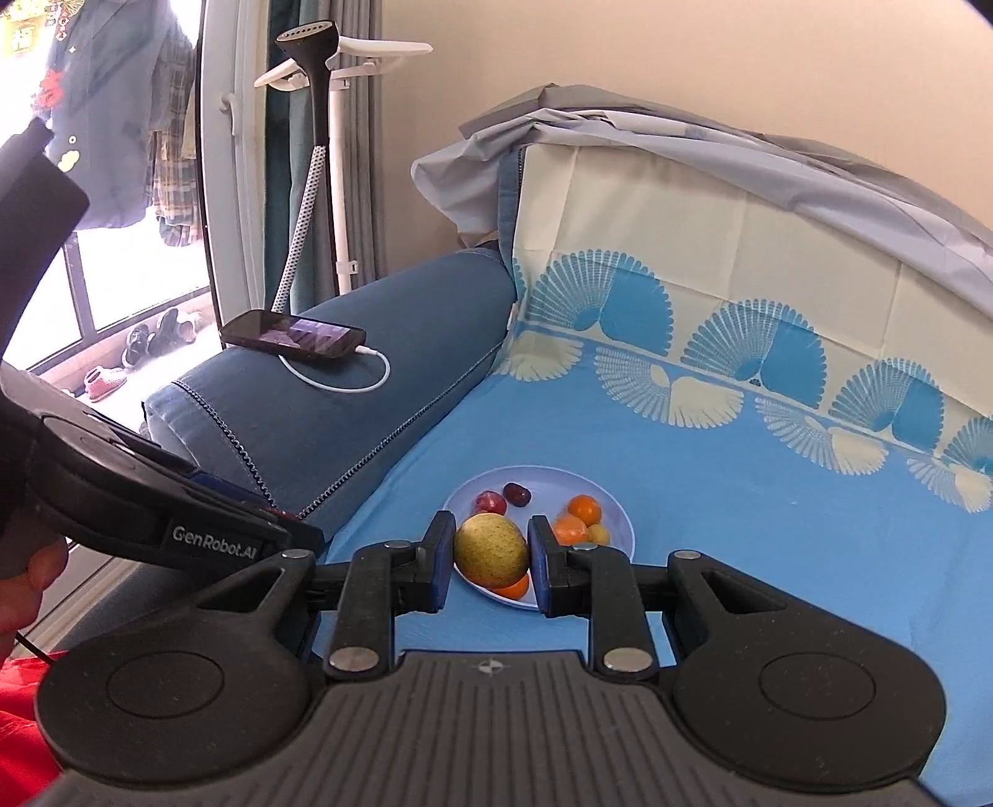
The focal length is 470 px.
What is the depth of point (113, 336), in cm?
175.3
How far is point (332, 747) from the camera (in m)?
0.040
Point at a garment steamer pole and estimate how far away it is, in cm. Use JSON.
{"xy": [338, 186], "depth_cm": 84.1}
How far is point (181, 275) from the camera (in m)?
1.976
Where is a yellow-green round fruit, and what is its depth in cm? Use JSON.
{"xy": [491, 550], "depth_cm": 12.7}
